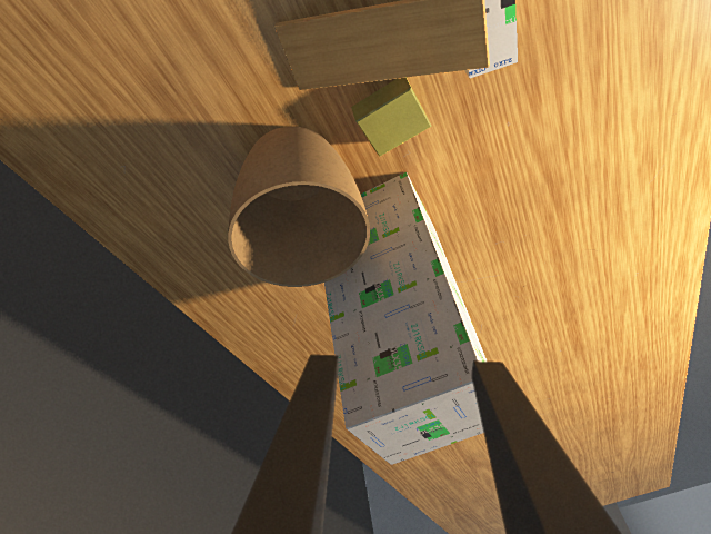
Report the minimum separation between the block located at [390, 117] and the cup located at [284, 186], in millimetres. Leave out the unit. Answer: 23
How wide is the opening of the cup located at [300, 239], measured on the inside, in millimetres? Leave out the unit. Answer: 87
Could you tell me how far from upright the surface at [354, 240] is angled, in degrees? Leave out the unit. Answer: 2
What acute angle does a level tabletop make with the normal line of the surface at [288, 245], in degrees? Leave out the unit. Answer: 7
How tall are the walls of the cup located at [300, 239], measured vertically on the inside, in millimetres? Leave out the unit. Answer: 81
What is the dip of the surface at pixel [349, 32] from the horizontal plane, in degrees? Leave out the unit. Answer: 24
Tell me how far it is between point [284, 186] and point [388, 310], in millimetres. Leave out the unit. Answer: 105
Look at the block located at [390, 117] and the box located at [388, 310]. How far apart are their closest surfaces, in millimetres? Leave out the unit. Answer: 39
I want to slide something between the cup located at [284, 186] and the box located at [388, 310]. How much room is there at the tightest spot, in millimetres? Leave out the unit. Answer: 8
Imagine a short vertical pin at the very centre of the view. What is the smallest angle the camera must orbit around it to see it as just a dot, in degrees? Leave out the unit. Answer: 47
